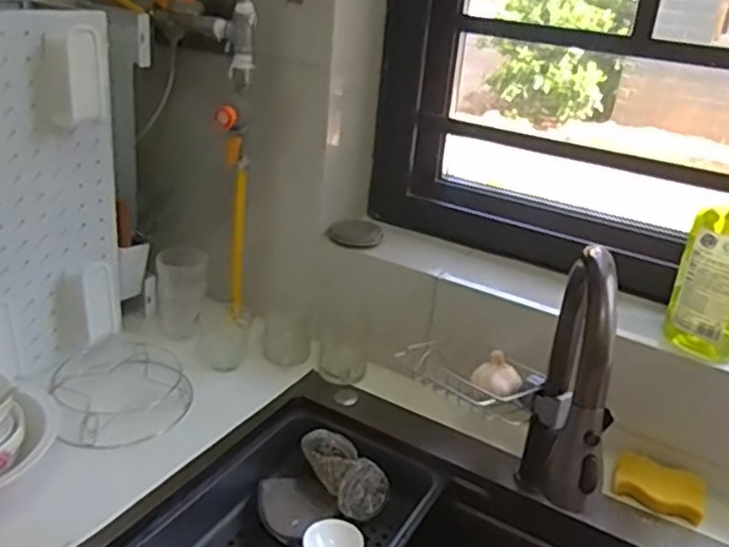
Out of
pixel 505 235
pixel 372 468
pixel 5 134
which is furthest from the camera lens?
pixel 505 235

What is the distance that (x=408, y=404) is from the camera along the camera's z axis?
3.241ft

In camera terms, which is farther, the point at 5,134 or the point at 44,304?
the point at 44,304

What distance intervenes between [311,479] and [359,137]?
55.0 centimetres

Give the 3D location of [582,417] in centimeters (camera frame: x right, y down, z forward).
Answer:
(19.1, 12.6, 58.8)

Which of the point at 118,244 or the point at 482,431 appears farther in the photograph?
the point at 118,244

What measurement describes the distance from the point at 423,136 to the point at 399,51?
142 millimetres

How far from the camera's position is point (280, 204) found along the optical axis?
3.595 ft

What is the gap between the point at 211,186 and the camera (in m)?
1.079

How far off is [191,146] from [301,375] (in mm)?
403

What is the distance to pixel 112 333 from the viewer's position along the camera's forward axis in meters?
1.024

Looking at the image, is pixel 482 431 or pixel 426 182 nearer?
pixel 482 431

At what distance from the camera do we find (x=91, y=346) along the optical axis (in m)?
1.000

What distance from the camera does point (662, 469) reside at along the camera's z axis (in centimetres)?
88.6

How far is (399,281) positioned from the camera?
1.067 meters

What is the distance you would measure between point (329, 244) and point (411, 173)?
7.50 inches

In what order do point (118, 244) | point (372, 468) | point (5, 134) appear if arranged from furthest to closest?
point (118, 244) > point (372, 468) > point (5, 134)

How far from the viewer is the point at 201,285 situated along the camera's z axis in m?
1.092

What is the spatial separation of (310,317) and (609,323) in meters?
0.571

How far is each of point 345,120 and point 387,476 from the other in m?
0.549

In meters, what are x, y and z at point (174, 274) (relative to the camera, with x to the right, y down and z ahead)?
(-0.300, 0.001, 1.055)

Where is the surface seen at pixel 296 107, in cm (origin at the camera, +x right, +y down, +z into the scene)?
(-10.9, -26.5, 105.3)

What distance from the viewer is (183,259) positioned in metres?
1.113
